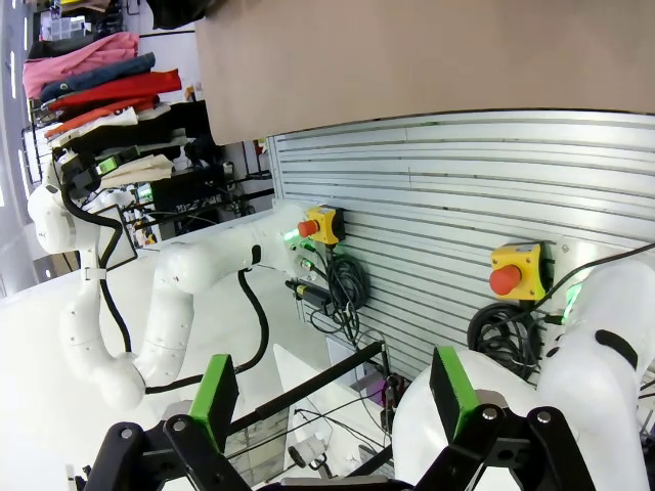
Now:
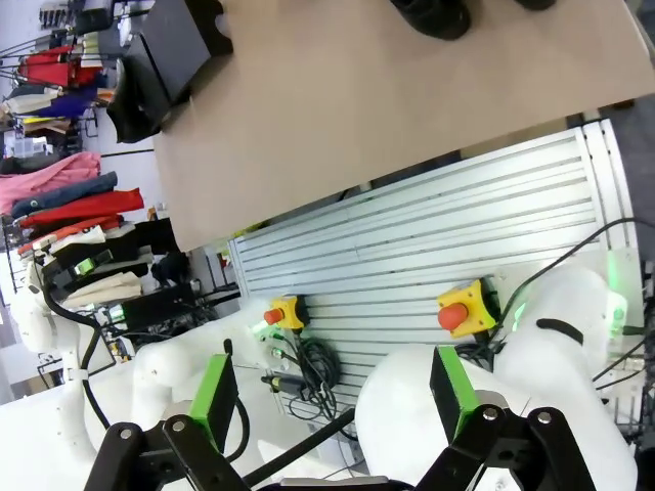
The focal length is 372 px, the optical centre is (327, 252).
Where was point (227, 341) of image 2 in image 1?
[256, 247]
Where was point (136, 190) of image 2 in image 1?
[175, 71]
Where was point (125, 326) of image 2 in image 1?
[152, 207]
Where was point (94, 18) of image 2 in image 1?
out of view
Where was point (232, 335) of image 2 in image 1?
[262, 240]
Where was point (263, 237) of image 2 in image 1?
[307, 140]
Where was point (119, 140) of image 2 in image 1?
[155, 26]
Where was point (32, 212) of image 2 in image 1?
[61, 95]
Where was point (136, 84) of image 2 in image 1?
out of view
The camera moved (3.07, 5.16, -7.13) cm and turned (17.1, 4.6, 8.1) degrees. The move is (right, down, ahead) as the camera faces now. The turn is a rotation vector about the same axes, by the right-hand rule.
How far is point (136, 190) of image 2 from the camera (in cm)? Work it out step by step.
Match in image 1: (175, 71)
Lens distortion: too large to triangulate
Depth by eye ≈ 197.8 cm
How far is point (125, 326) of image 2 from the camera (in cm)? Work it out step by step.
Match in image 1: (152, 207)
Lens distortion: too large to triangulate
Depth by eye ≈ 284.5 cm
